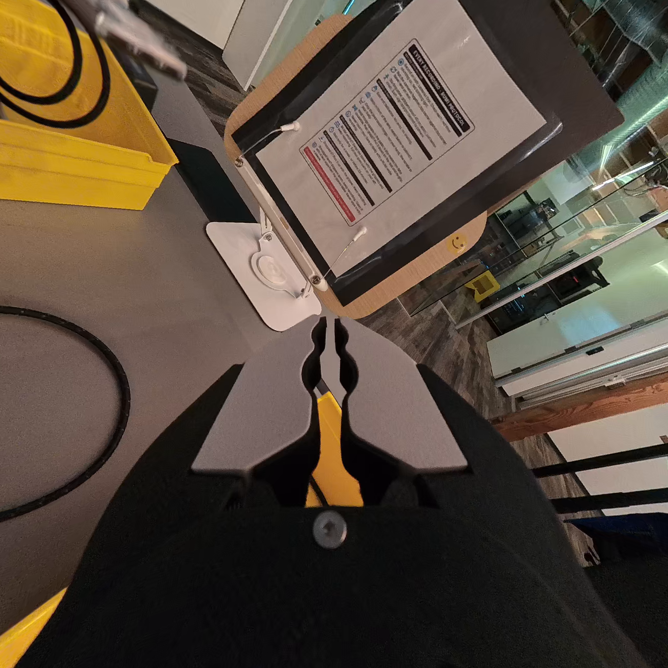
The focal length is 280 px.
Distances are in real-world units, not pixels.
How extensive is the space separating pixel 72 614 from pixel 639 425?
5481 mm

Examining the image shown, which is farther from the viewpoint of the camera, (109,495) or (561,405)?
(561,405)

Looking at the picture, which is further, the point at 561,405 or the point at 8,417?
the point at 561,405

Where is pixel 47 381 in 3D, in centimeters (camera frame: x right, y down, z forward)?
(-25.8, 4.3, 25.3)

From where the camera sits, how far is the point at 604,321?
3324 mm

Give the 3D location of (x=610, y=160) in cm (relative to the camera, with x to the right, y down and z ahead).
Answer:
(444.6, -279.0, 450.8)

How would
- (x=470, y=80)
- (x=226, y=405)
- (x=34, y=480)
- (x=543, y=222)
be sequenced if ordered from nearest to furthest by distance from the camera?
(x=226, y=405) → (x=34, y=480) → (x=470, y=80) → (x=543, y=222)

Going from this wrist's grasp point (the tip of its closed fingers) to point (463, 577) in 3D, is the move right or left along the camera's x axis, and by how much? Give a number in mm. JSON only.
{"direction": "right", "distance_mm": 22}

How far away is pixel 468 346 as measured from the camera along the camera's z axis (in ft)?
12.495

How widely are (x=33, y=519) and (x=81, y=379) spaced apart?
4.46 inches

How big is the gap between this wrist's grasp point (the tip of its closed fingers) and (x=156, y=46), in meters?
0.331

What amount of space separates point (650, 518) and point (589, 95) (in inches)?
108.82

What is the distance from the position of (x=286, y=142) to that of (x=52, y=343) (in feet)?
1.160

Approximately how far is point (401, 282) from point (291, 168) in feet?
0.704

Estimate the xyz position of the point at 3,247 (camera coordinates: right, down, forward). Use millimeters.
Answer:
(-325, -85, 276)

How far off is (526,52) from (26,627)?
65.2cm

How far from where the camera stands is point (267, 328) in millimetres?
464

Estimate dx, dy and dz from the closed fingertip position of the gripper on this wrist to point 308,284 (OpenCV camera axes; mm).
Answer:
(-43, -79, 339)

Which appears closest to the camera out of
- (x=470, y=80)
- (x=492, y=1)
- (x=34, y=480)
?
(x=34, y=480)

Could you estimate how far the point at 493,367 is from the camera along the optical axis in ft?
13.343

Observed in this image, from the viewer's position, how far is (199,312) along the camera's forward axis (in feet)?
1.284

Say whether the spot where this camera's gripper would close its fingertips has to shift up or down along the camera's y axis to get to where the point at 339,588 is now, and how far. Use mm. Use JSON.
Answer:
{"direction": "down", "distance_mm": 46}

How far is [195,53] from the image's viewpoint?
240.5 cm

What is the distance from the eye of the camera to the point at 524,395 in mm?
4171

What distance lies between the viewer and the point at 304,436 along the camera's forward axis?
7.2 centimetres

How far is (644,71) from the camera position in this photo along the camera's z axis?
3.099 meters

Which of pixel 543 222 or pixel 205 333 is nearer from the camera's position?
pixel 205 333
